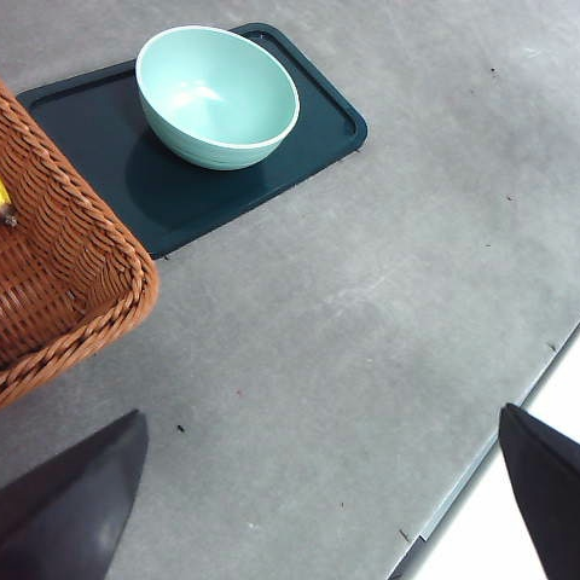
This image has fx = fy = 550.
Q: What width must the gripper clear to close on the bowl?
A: Around 0.120 m, I'd say.
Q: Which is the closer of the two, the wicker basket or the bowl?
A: The wicker basket is nearer the lens.
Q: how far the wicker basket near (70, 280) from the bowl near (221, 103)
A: They're about 0.210 m apart.
